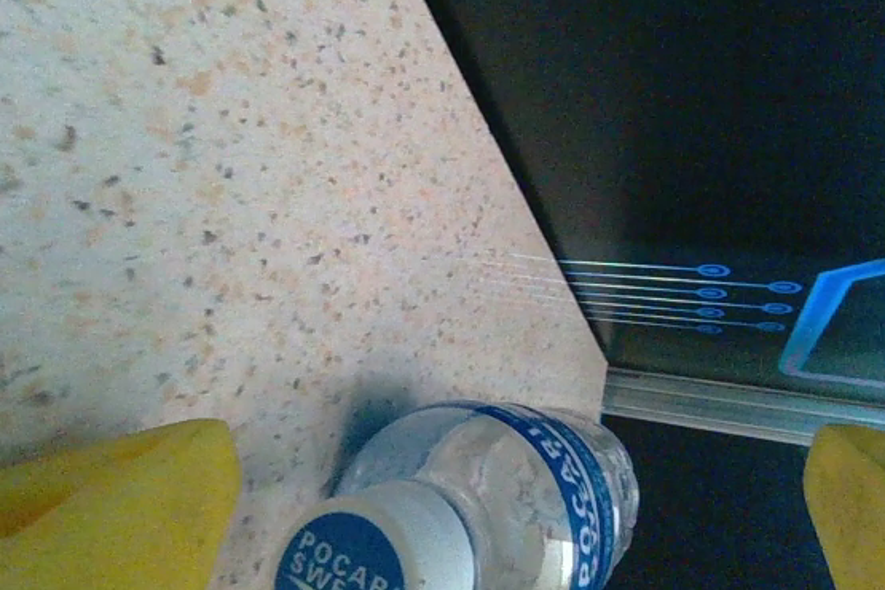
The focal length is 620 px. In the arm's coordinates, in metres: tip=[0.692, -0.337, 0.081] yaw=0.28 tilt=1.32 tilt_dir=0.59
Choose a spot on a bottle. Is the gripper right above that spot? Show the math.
Bottle: pixel (472, 506)
Where the gripper would land: (197, 402)
Error right in the image ≈ 0.022 m
Error up in the image ≈ -0.026 m
Image right, in the arm's axes = (cos(yaw), sin(yaw)) = (cos(0.28), sin(0.28)) = (0.961, 0.276)
Image up, in the arm's axes = (-sin(yaw), cos(yaw)) = (-0.276, 0.961)
Move = error right × image right + error up × image up = 0.022 × (0.961, 0.276) + (-0.026) × (-0.276, 0.961) = (0.028, -0.019) m
Goal = tip + move = (0.692, -0.337) + (0.028, -0.019) = (0.720, -0.356) m
Length of the move = √(0.028² + (-0.019)²) = 0.034 m
Lined up (within 0.02 m)? 0.034 ≥ 0.02, so no
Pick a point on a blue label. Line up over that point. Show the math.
Blue label: pixel (338, 562)
Where the gripper would land: (197, 402)
Error right in the image ≈ -0.004 m
Error up in the image ≈ -0.022 m
Image right, in the arm's axes = (cos(yaw), sin(yaw)) = (cos(0.28), sin(0.28)) = (0.961, 0.276)
Image up, in the arm's axes = (-sin(yaw), cos(yaw)) = (-0.276, 0.961)
Move = error right × image right + error up × image up = -0.004 × (0.961, 0.276) + (-0.022) × (-0.276, 0.961) = (0.002, -0.022) m
Goal = tip + move = (0.692, -0.337) + (0.002, -0.022) = (0.694, -0.359) m
Length of the move = √(0.002² + (-0.022)²) = 0.022 m
Already lined up (within 0.02 m)? 0.022 ≥ 0.02, so no
